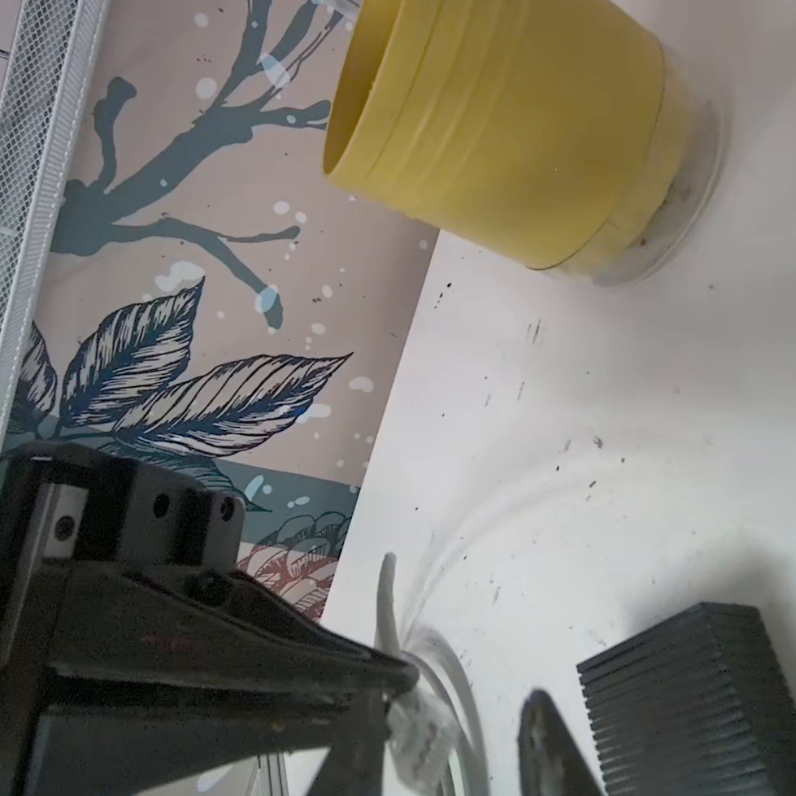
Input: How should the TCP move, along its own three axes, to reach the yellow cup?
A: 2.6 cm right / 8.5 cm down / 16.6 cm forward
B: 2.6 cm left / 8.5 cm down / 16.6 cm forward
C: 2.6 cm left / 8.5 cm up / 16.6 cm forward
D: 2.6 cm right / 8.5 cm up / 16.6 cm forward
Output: D
